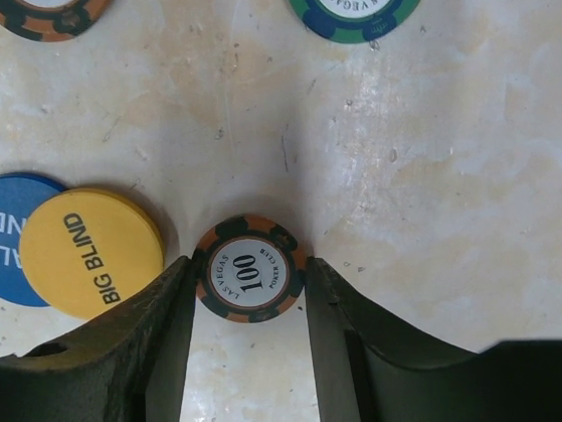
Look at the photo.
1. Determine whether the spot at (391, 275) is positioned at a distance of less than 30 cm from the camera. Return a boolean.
True
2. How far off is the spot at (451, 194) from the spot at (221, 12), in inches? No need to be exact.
4 in
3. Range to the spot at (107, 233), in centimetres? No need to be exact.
14 cm
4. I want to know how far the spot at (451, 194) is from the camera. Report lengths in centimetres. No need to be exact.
15 cm
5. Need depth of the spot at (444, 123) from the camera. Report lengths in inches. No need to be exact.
6 in
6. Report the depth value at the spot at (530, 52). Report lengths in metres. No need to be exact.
0.14 m
